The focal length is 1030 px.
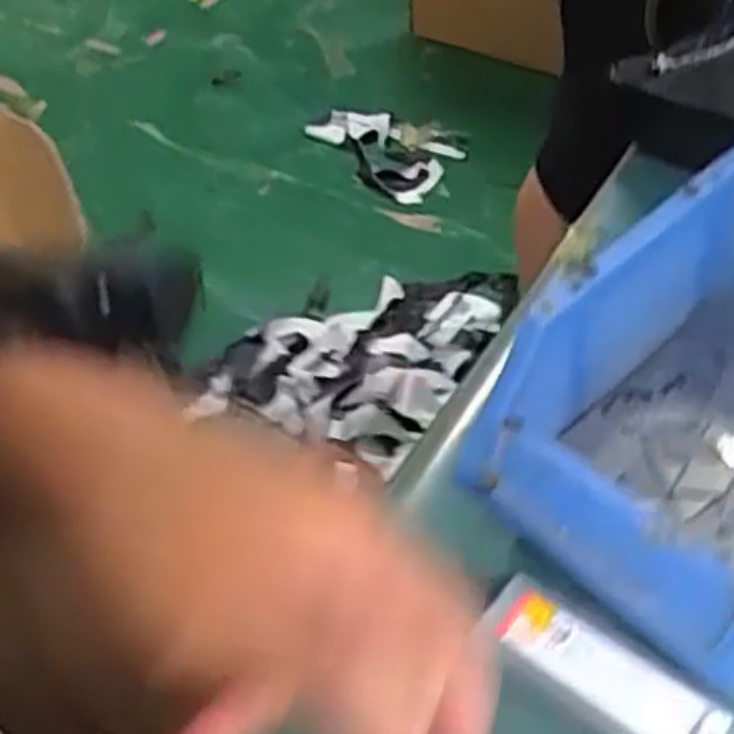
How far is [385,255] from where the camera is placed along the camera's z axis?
62.56 inches

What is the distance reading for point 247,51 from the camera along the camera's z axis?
189.5 centimetres

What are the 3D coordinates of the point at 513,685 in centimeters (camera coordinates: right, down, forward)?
(4.6, 9.8, 33.3)

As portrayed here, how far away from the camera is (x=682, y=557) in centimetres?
32.1

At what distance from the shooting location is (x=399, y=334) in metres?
1.402

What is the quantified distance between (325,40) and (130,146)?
450 mm

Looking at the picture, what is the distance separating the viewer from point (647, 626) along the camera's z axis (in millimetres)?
326

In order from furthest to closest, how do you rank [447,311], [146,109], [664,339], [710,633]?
[146,109]
[447,311]
[664,339]
[710,633]

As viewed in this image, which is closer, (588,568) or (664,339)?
(588,568)

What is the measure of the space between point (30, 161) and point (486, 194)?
87.1cm

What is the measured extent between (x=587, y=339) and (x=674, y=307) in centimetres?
5.8

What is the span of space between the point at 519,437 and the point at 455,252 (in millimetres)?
1202

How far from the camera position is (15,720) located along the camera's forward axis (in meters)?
0.404

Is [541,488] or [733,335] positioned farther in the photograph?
[733,335]

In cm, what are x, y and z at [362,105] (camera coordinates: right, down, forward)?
(-0.9, -44.3, 172.8)

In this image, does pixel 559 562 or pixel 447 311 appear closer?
pixel 559 562

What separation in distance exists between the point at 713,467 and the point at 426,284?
3.694ft

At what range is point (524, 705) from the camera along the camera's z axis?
0.330 metres

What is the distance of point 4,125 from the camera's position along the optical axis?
1027 mm

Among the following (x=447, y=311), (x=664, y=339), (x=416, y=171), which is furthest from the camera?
(x=416, y=171)

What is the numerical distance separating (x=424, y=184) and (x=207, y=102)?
0.512 metres

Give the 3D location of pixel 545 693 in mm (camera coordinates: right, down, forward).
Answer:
(56, 100, 331)

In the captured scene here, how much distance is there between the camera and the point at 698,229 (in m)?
0.402
